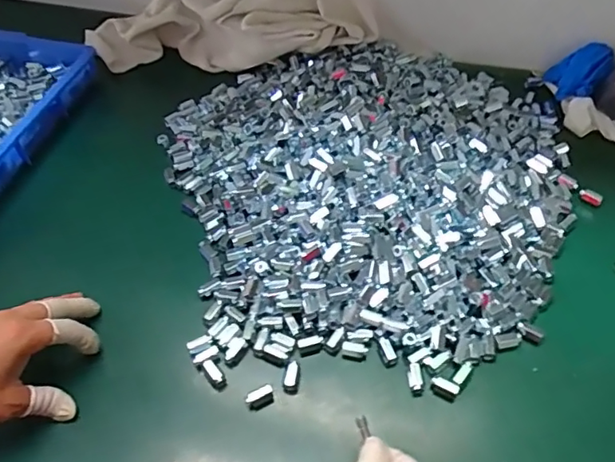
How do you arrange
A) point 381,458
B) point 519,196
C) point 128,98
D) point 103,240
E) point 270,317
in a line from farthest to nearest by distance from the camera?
point 128,98 → point 103,240 → point 519,196 → point 270,317 → point 381,458

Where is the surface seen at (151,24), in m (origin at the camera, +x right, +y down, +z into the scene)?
(-0.206, -0.273, 0.698)

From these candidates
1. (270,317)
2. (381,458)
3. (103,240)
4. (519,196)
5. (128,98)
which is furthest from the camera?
(128,98)

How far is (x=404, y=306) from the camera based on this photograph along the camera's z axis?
1.522 feet

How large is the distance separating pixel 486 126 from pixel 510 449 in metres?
0.329

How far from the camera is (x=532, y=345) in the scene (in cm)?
45.5

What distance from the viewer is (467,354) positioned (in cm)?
44.2

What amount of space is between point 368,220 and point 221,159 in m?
0.181

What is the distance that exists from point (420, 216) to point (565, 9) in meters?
0.326

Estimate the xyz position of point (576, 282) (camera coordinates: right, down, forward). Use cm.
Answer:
(24.6, 4.7, 48.6)

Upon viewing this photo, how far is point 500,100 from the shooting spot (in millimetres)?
613

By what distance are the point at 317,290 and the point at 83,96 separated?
406 mm

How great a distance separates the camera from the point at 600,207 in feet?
1.777

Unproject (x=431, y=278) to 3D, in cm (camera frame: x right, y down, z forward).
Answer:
(11.0, 4.2, 47.3)

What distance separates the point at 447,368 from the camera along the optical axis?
43.8 centimetres

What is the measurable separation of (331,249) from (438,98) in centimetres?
24.1

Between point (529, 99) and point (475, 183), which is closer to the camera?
point (475, 183)

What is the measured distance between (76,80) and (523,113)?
1.778 ft

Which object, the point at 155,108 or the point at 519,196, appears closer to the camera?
the point at 519,196

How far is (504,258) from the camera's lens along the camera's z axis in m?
0.488

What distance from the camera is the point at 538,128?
1.965ft

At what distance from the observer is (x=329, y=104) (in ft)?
1.951
